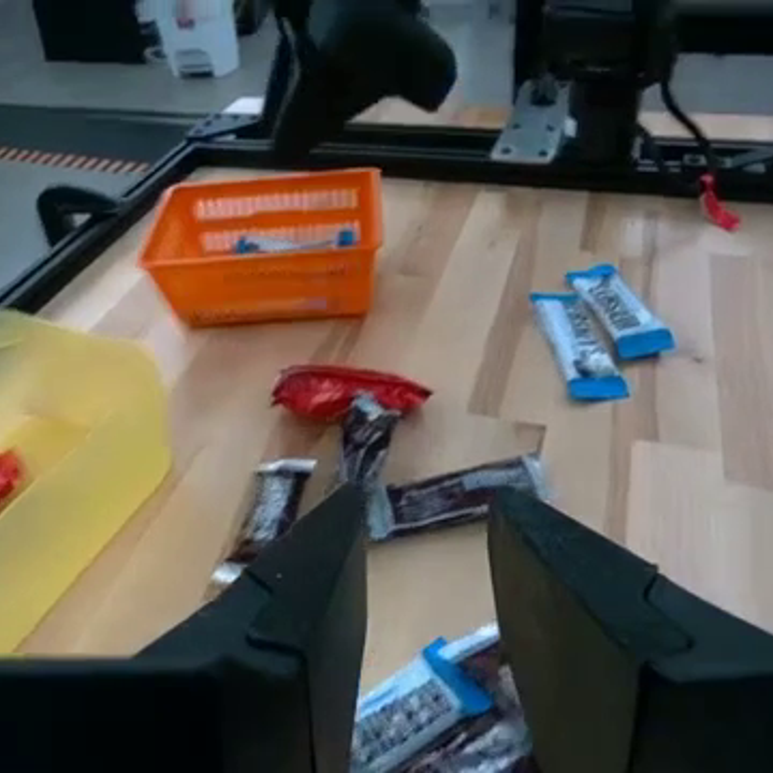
The gap from the gripper tips to the yellow tray located at <44, 389> is around 34.2 centimetres.
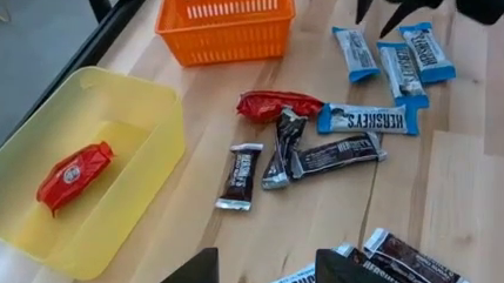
The gap from the gripper tips to the red wrapper located at <80, 167> is around 30.7 centimetres.
